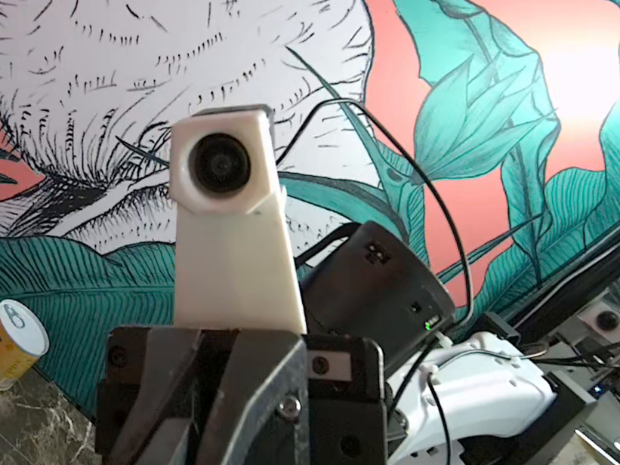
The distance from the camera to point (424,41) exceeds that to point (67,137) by 4 inches.
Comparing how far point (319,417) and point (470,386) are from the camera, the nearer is point (319,417).
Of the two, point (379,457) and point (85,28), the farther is point (85,28).
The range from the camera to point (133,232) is 26 inches.
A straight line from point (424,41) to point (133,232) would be 17 inches long.
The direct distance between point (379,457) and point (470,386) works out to 11 inches.
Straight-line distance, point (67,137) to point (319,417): 22 inches.
